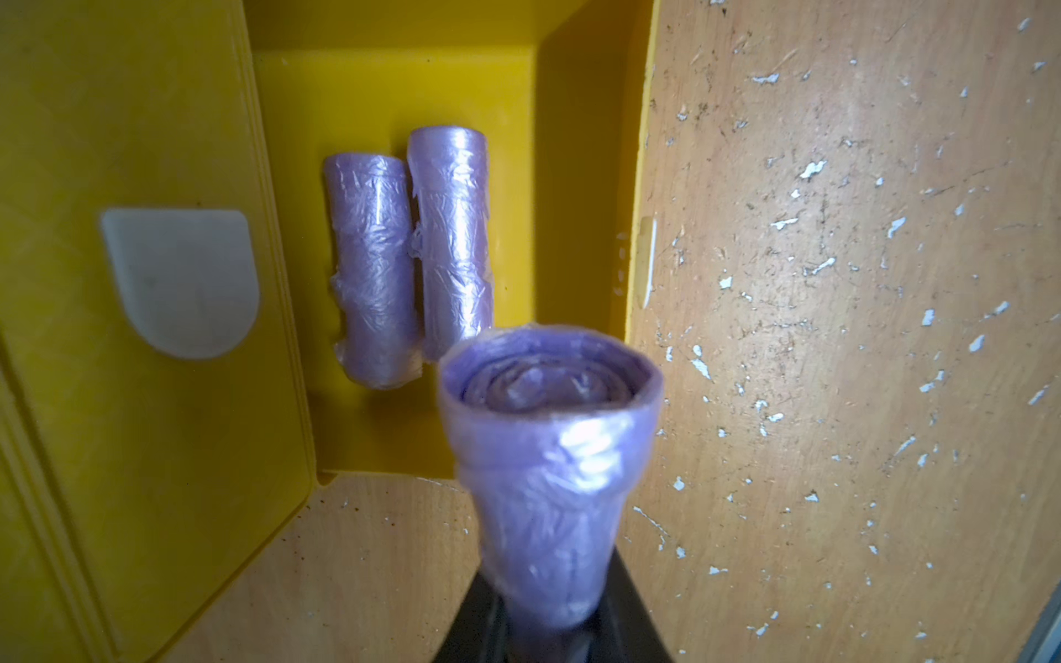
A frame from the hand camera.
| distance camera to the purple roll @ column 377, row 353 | 181 millimeters |
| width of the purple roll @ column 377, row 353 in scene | 35 millimeters |
